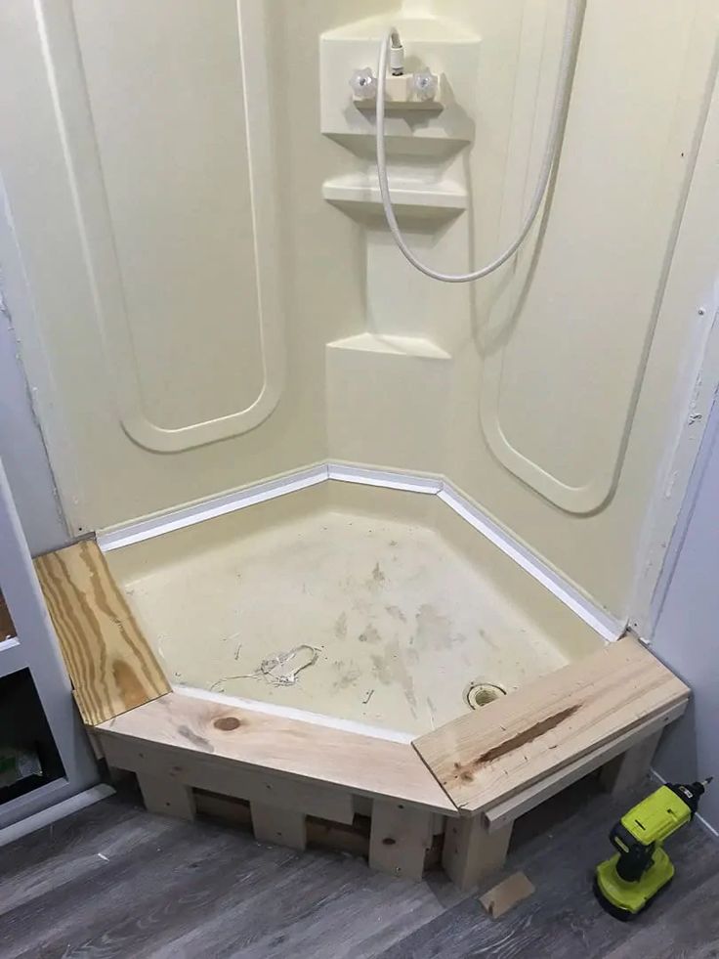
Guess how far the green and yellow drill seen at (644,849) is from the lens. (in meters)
Estimated at 1.290m.
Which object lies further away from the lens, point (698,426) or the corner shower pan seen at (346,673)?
My answer is the corner shower pan seen at (346,673).
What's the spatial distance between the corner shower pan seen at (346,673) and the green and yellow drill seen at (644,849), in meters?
About 0.538m.
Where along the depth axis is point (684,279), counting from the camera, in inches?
Approximately 49.6in.
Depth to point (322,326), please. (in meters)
Roughly 1.760m.
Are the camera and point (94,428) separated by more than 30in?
Yes.
